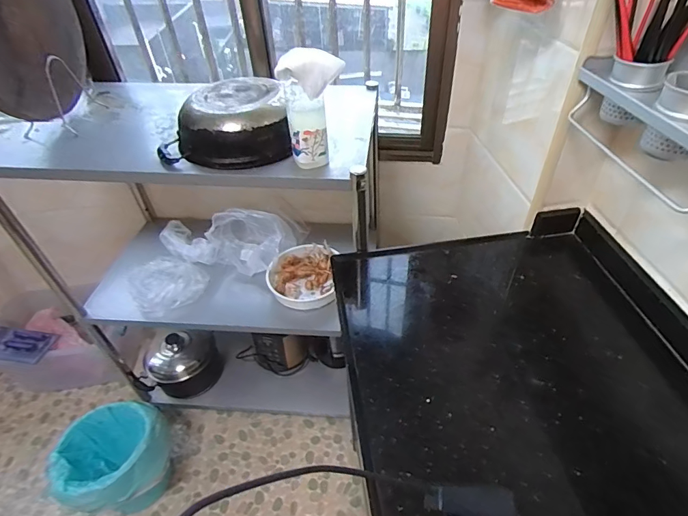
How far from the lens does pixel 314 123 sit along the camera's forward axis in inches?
28.04

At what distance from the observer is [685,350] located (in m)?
0.63

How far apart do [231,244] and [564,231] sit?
34.90 inches

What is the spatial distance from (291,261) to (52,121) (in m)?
0.63

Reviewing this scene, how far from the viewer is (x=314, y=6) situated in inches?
53.16

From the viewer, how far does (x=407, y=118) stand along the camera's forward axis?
5.182ft

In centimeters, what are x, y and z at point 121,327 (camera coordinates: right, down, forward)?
(-76.5, 24.0, 148.0)

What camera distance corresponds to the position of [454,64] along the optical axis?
1.00 m

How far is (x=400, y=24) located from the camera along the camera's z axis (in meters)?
1.36

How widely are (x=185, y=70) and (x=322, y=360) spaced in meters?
1.22

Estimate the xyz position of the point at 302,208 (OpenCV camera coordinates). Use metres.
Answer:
(-0.127, -0.157, 1.321)

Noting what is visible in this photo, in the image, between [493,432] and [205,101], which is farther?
[205,101]

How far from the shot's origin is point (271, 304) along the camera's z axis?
3.847 feet

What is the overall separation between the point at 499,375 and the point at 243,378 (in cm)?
109.6

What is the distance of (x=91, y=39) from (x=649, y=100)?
1.19 m

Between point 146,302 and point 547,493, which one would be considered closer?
point 547,493

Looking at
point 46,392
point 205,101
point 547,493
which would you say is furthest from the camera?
point 46,392

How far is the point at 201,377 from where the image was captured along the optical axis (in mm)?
1474

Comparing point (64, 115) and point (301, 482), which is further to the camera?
point (301, 482)

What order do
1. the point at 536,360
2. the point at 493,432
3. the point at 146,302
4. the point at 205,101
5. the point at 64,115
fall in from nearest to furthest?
1. the point at 493,432
2. the point at 536,360
3. the point at 205,101
4. the point at 64,115
5. the point at 146,302

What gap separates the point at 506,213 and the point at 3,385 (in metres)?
1.80

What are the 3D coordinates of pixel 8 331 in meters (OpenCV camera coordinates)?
(-1.092, 0.241, 1.428)

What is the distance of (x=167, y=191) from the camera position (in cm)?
143.4
